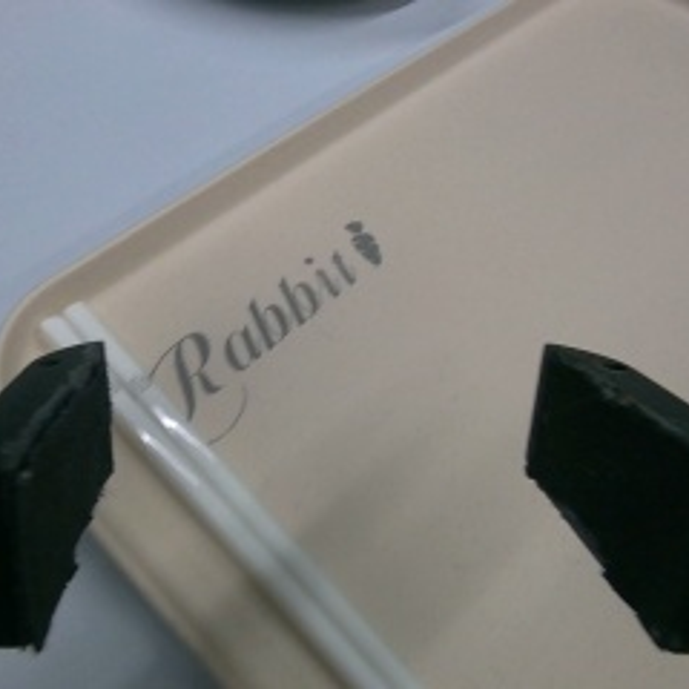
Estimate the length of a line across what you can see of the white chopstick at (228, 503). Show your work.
Actual span ≈ 1.4 cm
Opposite edges: (207, 522), (246, 488)
Span in the image = sqrt((246 - 207)^2 + (522 - 488)^2) = 52 px
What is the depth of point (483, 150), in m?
0.251
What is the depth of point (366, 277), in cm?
21.3
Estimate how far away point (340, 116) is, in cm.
24.4
